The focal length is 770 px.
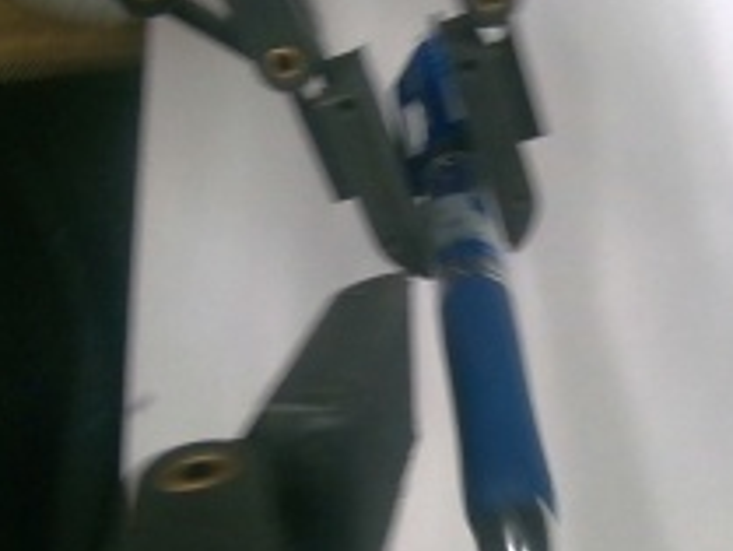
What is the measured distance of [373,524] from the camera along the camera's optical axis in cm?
7.9

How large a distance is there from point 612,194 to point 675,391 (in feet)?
0.190

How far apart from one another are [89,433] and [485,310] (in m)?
0.134

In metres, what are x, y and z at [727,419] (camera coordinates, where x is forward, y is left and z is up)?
(0.182, -0.092, -0.037)

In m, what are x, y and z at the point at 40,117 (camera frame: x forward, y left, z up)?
(0.248, 0.095, 0.047)

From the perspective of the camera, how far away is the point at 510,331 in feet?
0.379

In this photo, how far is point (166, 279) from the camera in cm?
21.9

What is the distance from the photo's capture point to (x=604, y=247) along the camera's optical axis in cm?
20.3

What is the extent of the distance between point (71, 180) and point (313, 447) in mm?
189

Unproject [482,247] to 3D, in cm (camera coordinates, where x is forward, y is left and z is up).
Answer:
(13.1, -2.0, 0.5)

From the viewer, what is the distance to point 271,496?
0.069 meters

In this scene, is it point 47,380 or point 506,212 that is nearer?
point 506,212

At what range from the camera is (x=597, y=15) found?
228mm

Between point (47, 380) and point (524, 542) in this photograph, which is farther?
point (47, 380)

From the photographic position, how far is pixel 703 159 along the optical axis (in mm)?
207

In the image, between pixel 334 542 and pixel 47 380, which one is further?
pixel 47 380

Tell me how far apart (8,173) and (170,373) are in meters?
0.081

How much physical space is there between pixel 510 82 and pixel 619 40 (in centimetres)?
10.8

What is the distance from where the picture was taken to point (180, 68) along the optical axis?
241mm

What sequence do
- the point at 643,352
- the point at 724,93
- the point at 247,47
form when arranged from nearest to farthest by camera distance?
the point at 247,47
the point at 643,352
the point at 724,93

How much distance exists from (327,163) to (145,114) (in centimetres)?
11.6

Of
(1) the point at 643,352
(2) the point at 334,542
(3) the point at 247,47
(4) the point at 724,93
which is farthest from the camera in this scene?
(4) the point at 724,93

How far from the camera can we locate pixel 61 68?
253 millimetres
